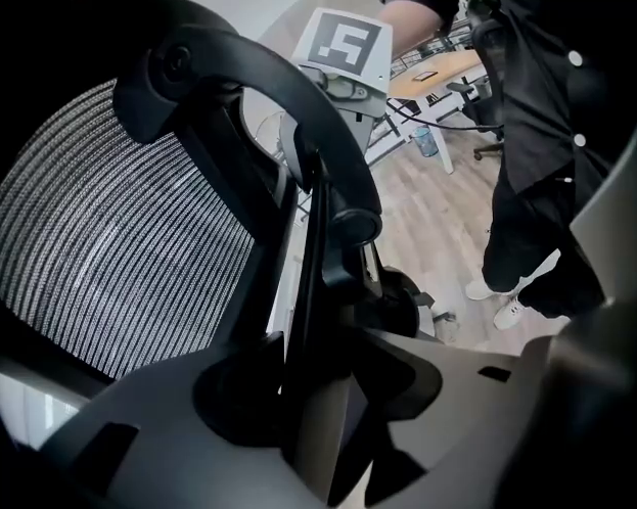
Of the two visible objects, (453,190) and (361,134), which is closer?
(361,134)

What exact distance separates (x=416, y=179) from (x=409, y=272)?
85.4 centimetres

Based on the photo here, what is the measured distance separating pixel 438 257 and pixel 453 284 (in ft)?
0.628

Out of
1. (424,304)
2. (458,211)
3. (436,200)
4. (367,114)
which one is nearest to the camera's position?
(367,114)

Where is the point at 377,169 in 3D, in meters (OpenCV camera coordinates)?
(0.678, -0.987, 1.575)

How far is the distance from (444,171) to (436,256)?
76.7 centimetres

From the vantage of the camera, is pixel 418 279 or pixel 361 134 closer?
pixel 361 134

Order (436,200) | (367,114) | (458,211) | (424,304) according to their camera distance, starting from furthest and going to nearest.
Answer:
(436,200), (458,211), (424,304), (367,114)

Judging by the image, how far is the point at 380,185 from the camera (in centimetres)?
142.1

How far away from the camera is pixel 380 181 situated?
57.03 inches

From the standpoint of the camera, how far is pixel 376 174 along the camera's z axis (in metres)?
1.546

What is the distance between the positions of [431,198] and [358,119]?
118.3 cm

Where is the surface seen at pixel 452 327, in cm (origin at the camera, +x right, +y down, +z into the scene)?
(67.9, 37.3, 58.8)

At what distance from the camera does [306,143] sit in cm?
16.8

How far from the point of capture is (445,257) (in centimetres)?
75.4

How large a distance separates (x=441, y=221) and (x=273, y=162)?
43.49 inches

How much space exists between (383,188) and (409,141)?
0.767 meters

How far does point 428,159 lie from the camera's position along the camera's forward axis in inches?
43.36

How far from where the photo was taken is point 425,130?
3.123ft

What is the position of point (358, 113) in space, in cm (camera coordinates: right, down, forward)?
(4.1, -14.9, 12.7)

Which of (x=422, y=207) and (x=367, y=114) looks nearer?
(x=367, y=114)

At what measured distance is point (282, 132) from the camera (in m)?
0.150

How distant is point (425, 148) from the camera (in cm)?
107.1
